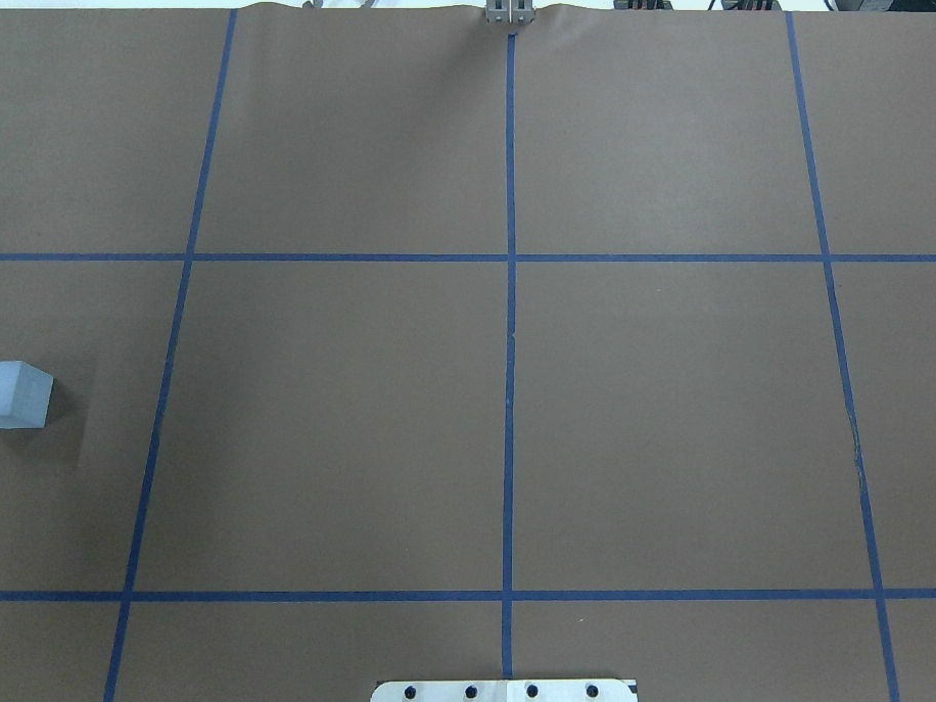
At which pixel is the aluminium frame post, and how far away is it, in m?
(509, 0), 0.986 m
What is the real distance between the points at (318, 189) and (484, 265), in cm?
24.6
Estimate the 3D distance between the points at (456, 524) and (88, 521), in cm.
40.1
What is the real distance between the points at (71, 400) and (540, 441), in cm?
54.3
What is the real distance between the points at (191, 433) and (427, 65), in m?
0.585
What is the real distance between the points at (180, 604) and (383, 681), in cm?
23.0
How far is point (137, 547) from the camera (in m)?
0.768
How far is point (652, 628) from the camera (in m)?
0.750
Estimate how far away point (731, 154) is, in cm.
96.3
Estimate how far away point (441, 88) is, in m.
0.991
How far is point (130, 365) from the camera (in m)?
0.846
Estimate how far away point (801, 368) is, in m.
0.856
